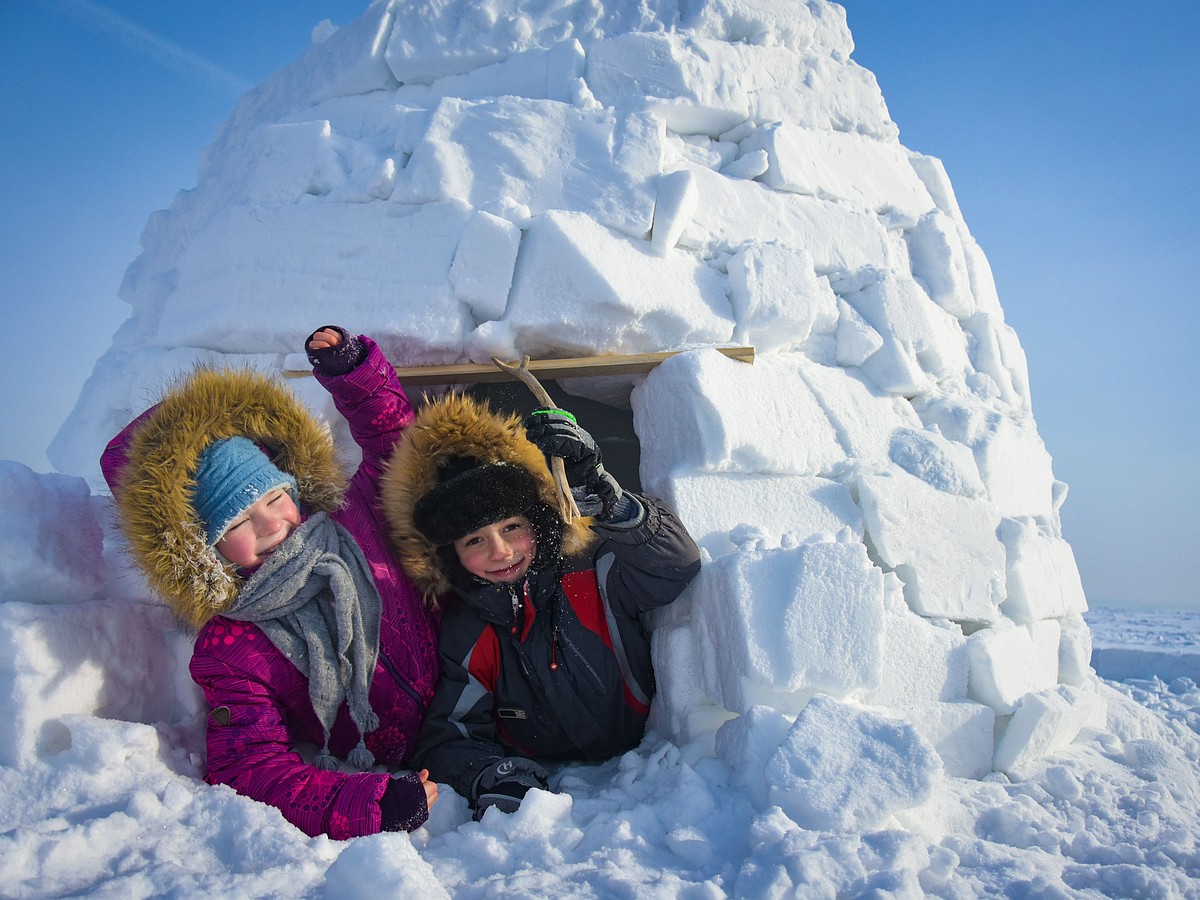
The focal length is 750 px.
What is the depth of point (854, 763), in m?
1.406
